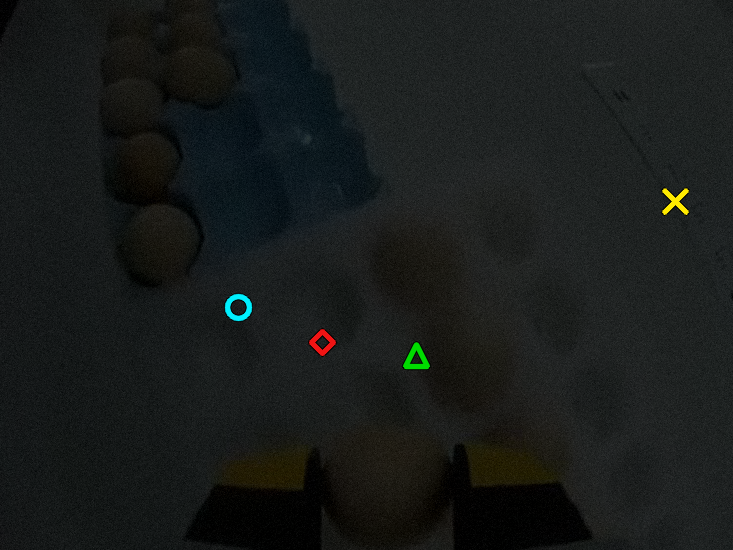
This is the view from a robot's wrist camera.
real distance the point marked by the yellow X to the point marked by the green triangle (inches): 10
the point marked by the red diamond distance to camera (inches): 7
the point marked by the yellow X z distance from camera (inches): 10
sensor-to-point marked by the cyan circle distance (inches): 7
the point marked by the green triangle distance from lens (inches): 7
